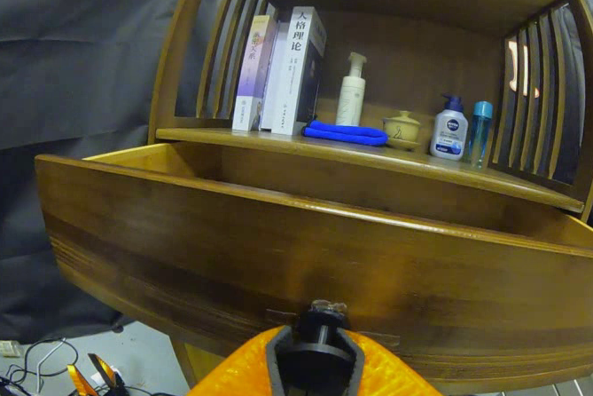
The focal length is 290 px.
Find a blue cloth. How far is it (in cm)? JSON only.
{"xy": [346, 133], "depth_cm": 44.3}
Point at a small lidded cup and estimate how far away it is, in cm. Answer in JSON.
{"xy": [402, 130], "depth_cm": 48.4}
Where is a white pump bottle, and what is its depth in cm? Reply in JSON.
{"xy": [352, 91], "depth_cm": 47.2}
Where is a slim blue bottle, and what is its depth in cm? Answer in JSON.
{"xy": [479, 129], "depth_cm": 45.8}
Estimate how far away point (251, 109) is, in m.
0.416
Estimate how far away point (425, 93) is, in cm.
53.5
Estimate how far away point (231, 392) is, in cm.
8.1
